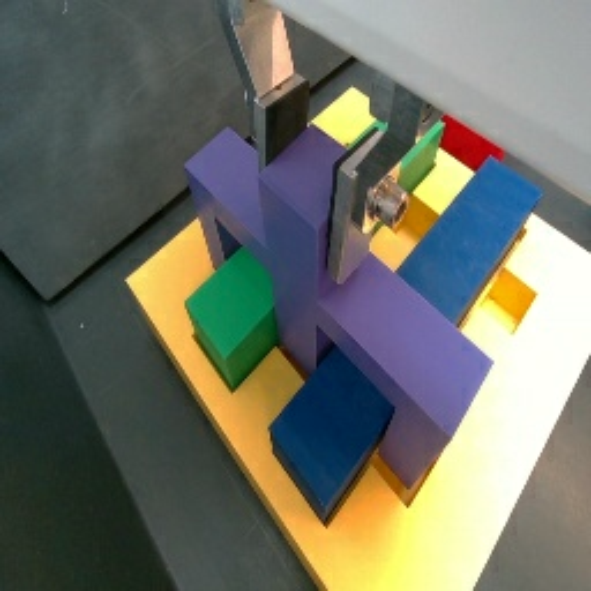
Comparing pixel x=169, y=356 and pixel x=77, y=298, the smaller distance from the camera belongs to pixel x=169, y=356.
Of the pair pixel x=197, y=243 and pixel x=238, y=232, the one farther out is pixel x=197, y=243.
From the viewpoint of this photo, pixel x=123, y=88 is 311 millimeters away.
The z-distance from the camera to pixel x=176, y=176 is 337 millimeters.
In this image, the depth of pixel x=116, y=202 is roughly 314 millimeters.
